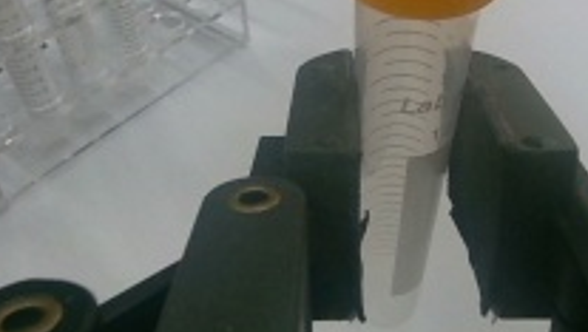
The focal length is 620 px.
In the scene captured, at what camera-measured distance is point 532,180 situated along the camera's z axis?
0.07 m

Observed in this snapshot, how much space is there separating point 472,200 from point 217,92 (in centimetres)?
25.5

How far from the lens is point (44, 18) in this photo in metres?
0.27

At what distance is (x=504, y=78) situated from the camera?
8.4cm

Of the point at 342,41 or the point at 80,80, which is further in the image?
the point at 342,41

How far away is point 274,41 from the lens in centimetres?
35.2

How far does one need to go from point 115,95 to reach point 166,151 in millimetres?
37

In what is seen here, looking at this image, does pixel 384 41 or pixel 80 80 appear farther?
pixel 80 80

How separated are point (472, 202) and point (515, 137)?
14 mm

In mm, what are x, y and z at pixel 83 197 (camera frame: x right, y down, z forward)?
(-90, 13, 282)

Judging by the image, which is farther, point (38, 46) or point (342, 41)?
point (342, 41)

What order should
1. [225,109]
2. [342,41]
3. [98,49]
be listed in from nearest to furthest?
1. [98,49]
2. [225,109]
3. [342,41]

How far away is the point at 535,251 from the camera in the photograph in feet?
0.25

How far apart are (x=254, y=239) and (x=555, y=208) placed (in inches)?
1.42

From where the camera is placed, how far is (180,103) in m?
0.32

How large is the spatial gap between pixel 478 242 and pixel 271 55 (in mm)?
275

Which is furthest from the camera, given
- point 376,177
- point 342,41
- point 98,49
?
point 342,41

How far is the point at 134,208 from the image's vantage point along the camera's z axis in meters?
0.28

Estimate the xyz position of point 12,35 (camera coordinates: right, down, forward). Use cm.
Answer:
(-10.9, -5.2, 25.0)

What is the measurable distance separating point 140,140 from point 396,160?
0.779 feet

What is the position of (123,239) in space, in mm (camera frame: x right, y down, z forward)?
(-69, 29, 265)

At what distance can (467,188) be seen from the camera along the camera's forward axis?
0.09 m

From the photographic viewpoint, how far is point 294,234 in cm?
6.4
